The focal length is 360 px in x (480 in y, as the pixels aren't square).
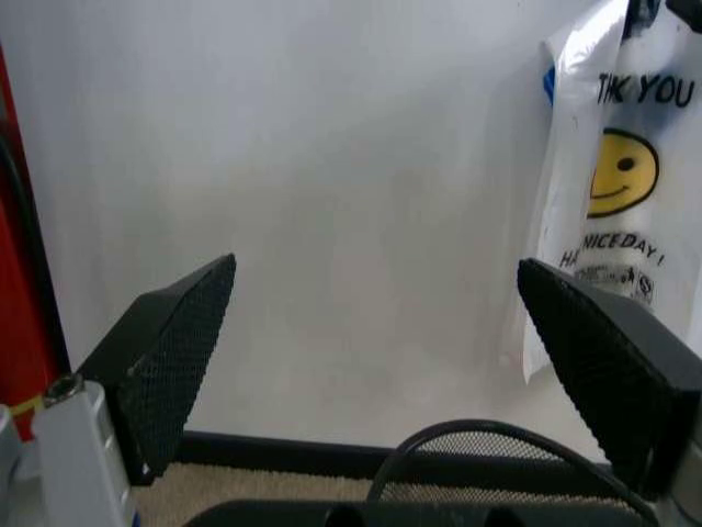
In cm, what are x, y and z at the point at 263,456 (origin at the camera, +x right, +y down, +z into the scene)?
(-14.4, 23.9, 60.1)

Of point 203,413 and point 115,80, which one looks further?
point 203,413

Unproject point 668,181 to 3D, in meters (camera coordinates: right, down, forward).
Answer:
(0.419, -0.084, 0.464)

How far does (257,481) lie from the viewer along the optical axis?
59.4 centimetres

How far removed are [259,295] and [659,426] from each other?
49.7 centimetres

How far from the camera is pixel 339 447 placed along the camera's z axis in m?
0.592

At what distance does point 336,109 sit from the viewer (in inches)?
17.99

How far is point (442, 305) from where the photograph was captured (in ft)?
1.710

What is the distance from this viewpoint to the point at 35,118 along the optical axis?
47.3 centimetres

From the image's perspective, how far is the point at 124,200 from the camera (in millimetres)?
498

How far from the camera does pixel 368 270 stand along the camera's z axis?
512 mm

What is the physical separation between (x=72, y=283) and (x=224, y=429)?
0.287 m

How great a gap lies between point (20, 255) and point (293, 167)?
42.4 cm

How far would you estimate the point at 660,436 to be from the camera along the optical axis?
0.071 meters

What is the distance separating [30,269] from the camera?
0.533 meters

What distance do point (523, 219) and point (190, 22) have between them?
1.549 feet

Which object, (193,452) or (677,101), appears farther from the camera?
(193,452)

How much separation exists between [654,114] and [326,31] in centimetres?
41.9

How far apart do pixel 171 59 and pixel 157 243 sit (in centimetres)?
19.0

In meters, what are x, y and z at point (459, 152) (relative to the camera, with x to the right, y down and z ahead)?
(0.144, -0.113, 0.466)
